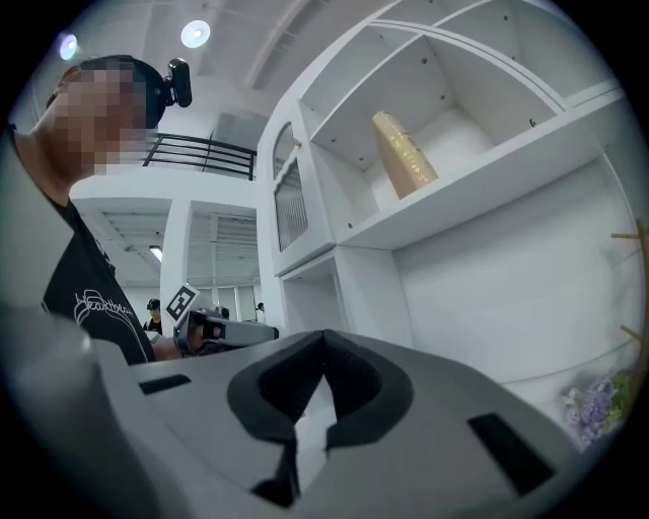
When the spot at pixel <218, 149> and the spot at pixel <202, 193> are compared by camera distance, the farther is the spot at pixel <218, 149>.
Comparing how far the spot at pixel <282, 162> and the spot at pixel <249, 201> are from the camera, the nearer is the spot at pixel <282, 162>.
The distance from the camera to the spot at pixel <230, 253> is 3.21 m.
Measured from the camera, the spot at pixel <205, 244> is 2.43 m away.
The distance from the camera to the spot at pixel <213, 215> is 1.71 m.
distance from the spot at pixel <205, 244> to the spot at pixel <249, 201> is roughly 1.51 m
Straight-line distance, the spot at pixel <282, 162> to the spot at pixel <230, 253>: 3.38 m.
